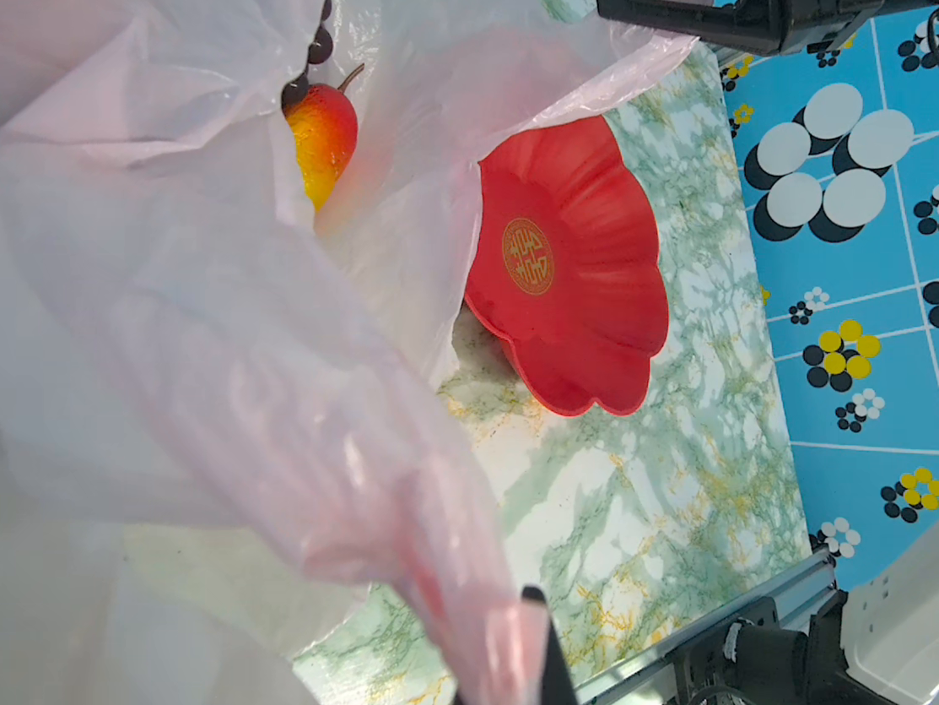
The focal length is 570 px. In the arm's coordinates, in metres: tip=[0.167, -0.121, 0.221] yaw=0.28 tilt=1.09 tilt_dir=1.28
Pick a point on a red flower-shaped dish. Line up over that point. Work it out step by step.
Red flower-shaped dish: pixel (568, 290)
Where the gripper would land: (131, 571)
Error right in the image ~ 0.284 m
Error up in the image ~ 0.191 m
Image right, in the arm's axes = (cos(yaw), sin(yaw)) = (cos(0.28), sin(0.28)) = (0.961, 0.276)
Image up, in the arm's axes = (-sin(yaw), cos(yaw)) = (-0.276, 0.961)
Move = error right * image right + error up * image up = 0.284 * (0.961, 0.276) + 0.191 * (-0.276, 0.961) = (0.220, 0.262) m
Goal = tip + move = (0.167, -0.121) + (0.220, 0.262) = (0.387, 0.141) m
Length of the move = sqrt(0.220**2 + 0.262**2) = 0.342 m
Lined up before the move (within 0.02 m)? 0.342 >= 0.02, so no
